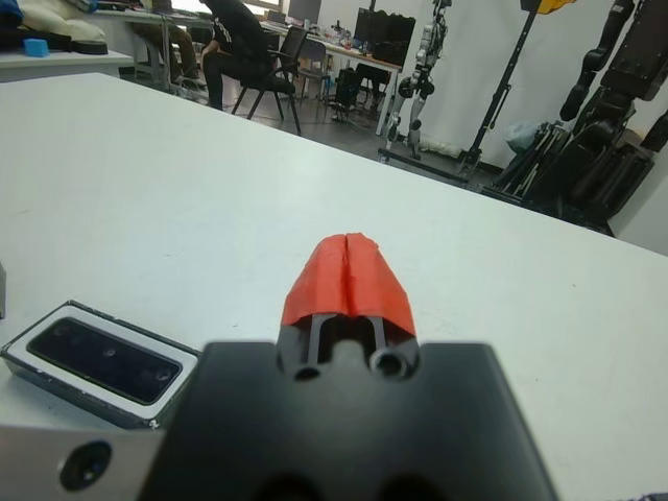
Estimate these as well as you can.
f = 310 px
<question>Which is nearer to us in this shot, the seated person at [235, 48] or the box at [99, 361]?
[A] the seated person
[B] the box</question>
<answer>[B] the box</answer>
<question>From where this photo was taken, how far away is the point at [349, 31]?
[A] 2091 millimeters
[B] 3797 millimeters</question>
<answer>[B] 3797 millimeters</answer>
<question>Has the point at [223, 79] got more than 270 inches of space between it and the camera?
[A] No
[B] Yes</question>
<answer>[A] No</answer>
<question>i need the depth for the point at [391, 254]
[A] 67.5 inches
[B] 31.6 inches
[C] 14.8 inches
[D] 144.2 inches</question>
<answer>[C] 14.8 inches</answer>
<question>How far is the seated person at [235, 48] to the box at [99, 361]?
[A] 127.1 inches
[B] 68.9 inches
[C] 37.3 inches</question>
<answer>[A] 127.1 inches</answer>
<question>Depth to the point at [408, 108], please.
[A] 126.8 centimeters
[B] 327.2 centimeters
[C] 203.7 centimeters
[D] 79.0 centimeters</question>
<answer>[B] 327.2 centimeters</answer>
